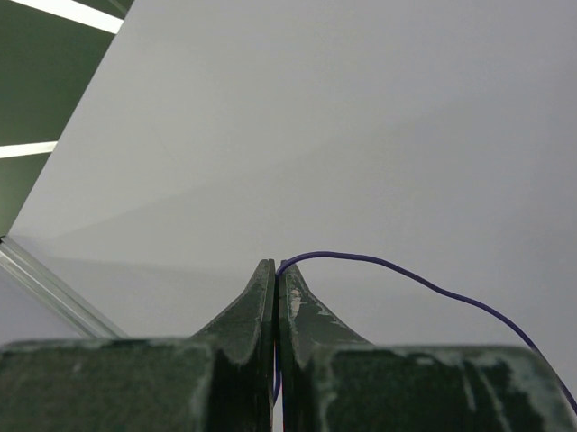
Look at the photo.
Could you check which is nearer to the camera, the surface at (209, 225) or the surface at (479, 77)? Pretty sure it's the surface at (479, 77).
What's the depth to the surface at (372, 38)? Roughly 0.423 metres.
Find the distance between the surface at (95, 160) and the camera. Somewhere near 0.523 metres.
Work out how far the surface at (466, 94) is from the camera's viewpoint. Depth: 0.422 metres.
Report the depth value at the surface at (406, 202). It's about 0.465 metres away.
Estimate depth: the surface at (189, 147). It's 0.494 metres away.
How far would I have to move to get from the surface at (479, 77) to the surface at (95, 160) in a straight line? 0.483 metres or so.
